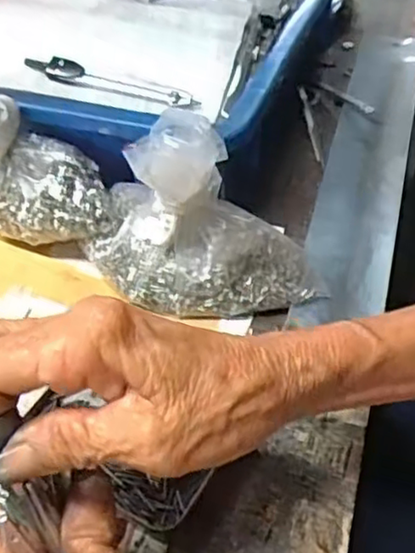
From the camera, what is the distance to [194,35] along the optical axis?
0.41 metres

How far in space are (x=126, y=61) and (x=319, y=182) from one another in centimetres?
15.1

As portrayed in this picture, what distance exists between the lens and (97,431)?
21.3 cm

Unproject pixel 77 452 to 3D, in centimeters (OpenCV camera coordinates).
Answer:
(-4.2, 5.7, 21.5)

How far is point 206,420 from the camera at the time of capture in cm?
21.2

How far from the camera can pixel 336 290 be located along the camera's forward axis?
37.4cm

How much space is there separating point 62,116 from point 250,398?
9.71 inches

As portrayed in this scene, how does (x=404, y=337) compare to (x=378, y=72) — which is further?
(x=378, y=72)

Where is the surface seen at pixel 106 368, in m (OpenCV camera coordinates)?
(-0.032, 0.030, 0.212)

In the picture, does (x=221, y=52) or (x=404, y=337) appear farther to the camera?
(x=221, y=52)

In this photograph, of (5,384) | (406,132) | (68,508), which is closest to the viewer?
(5,384)

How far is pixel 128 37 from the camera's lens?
41.4 cm

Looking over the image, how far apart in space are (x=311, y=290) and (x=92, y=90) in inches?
7.15

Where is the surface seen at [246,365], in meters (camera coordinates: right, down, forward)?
(0.013, 0.030, 0.225)

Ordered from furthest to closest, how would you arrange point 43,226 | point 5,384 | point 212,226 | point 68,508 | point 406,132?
point 406,132, point 43,226, point 212,226, point 68,508, point 5,384

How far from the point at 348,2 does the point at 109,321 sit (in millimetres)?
532

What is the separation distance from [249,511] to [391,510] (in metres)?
0.12

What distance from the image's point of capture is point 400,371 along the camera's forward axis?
25.7cm

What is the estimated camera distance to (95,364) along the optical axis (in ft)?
0.69

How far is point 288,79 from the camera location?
20.98 inches

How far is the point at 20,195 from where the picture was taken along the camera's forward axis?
0.40m

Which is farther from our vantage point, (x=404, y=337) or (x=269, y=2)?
(x=269, y=2)

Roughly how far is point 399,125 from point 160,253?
0.22m
